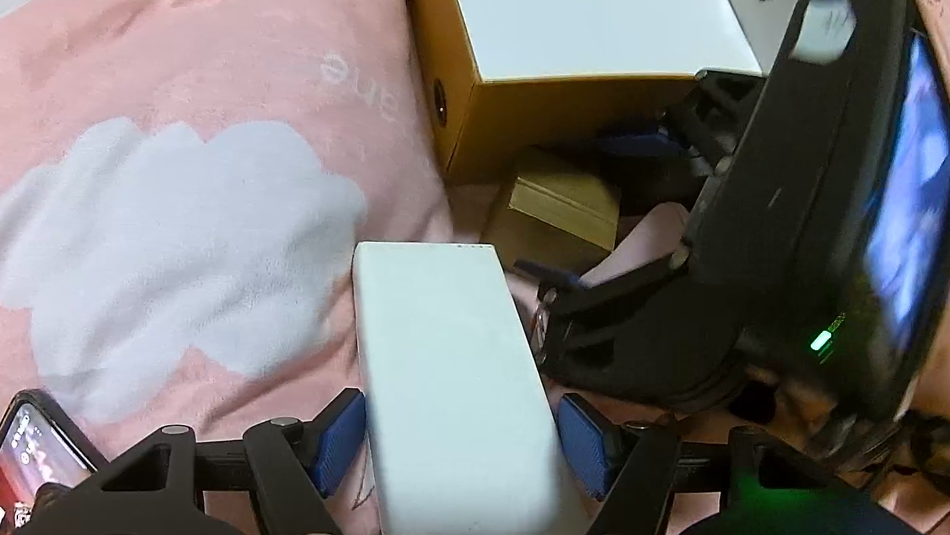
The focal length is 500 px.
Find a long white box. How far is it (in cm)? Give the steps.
Pixel: (457, 377)
Opposite edges: (366, 405), (541, 384)
Size in the image = √((541 - 366)² + (405 - 384)²) = 176 px
True size ≈ 5.0 cm
Distance from the camera = focal length · true size / size in the image = 500 · 5.0 / 176 = 14.2 cm
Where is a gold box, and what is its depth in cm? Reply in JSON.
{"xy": [564, 210], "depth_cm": 24.4}
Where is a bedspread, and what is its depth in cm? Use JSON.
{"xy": [163, 136], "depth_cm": 16.1}
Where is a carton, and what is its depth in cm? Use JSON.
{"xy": [571, 123], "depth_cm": 23.7}
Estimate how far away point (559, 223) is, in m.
0.241
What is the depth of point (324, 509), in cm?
6.9
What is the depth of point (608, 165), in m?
0.264
